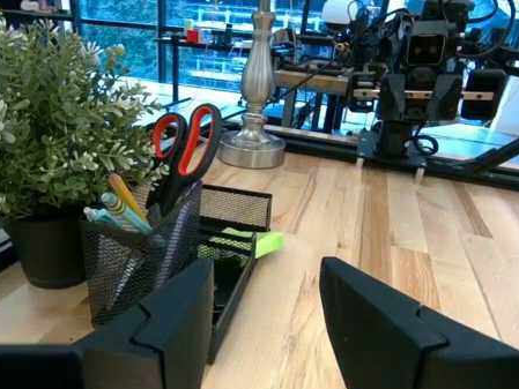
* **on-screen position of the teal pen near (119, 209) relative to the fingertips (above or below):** above
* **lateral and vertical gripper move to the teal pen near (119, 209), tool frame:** 3.6 in to the left, then 1.2 in down
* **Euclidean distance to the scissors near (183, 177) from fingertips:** 8.5 in
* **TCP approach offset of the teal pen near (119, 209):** 5.7 in
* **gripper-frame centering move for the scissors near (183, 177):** 2.2 in to the left, then 0.9 in down
